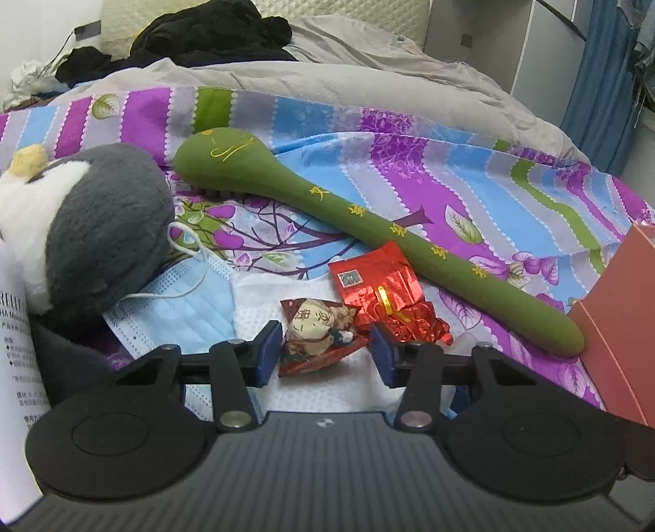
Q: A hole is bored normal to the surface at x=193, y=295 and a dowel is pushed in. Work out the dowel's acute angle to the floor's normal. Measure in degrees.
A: 15
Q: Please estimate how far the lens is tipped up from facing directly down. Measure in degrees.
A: 43
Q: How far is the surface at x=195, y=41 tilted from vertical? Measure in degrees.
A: 30
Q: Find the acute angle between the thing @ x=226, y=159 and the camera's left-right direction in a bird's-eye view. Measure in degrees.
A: 28
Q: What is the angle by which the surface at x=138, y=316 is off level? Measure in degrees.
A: 36
